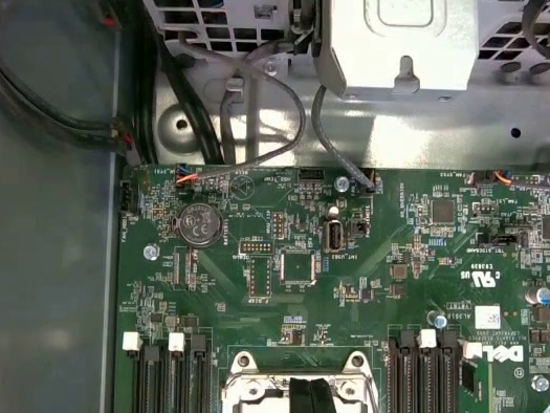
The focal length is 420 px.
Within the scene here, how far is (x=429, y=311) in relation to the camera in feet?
0.667

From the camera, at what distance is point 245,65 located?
0.226 m

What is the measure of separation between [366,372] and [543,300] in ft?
0.308

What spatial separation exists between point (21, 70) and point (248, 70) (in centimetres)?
12.0

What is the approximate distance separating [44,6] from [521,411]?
0.885 feet

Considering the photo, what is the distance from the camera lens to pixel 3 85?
0.115m

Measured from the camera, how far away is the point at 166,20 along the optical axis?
195 millimetres

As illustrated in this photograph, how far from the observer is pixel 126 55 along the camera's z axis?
217mm

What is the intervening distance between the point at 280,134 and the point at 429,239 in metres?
0.096

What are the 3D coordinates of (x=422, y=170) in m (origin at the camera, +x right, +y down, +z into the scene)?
(0.076, -0.019, 0.212)

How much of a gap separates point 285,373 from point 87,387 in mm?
89

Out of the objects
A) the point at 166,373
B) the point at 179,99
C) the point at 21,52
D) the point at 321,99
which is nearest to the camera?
the point at 21,52

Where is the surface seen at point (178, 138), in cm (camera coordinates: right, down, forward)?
(-5.2, -3.7, 22.8)

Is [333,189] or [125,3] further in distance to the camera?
[333,189]

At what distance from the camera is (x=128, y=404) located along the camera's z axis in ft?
0.643

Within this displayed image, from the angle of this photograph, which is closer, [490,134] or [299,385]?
[299,385]

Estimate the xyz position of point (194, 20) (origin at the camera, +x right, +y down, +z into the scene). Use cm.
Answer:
(-3.7, -8.6, 19.4)

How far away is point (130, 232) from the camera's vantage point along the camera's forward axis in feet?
0.681

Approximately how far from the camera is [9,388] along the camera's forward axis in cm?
12.5

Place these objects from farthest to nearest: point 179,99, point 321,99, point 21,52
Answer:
1. point 179,99
2. point 321,99
3. point 21,52

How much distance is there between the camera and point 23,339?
0.434 feet

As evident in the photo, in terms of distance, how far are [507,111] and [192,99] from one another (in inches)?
6.90
